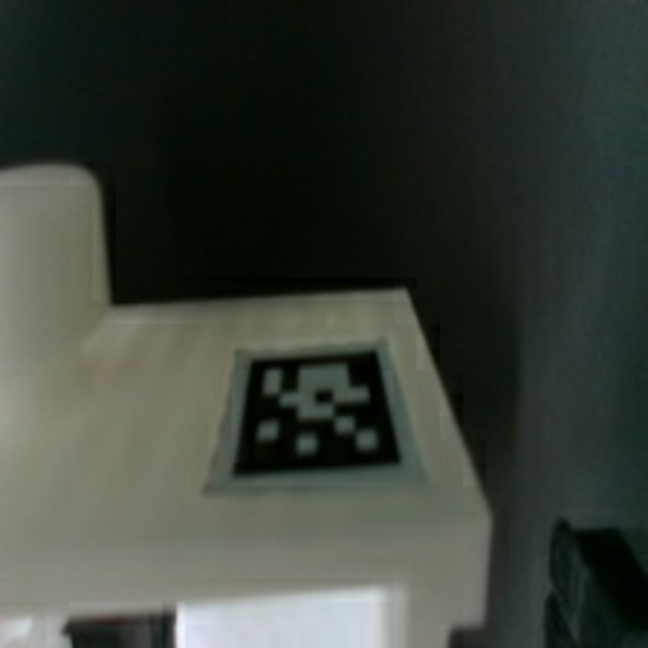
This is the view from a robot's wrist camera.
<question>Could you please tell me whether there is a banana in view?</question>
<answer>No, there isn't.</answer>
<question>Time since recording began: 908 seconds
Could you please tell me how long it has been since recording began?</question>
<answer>It has been 908 seconds since recording began.</answer>
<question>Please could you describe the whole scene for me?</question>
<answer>A pale, off-white structure with a flat top fills the lower left, and a square black-and-white patterned label lies on it. A rounded pale part rises at the left edge, and a dark object shows in the lower right corner. The background is dark and plain, and the image is rather blurry.</answer>
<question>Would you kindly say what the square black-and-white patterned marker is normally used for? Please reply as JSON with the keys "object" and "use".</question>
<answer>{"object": "square black-and-white patterned marker", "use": "helping a camera identify something and work out its position and orientation"}</answer>
<question>distance from camera to the point at column 82, row 244, in cm? Round it.</question>
<answer>Roughly 6 centimeters</answer>
